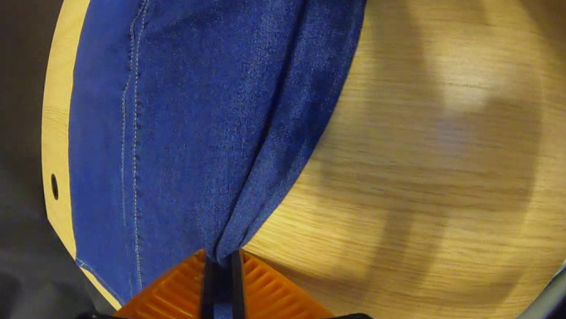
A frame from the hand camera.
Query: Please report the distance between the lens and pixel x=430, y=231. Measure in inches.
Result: 3.7 in
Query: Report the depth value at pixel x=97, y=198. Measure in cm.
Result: 22.3 cm
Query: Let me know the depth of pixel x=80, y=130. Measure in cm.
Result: 23.6 cm
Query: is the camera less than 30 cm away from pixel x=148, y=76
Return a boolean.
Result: true
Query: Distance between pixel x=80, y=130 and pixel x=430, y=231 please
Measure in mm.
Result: 330 mm
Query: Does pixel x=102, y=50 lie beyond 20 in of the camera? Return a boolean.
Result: false
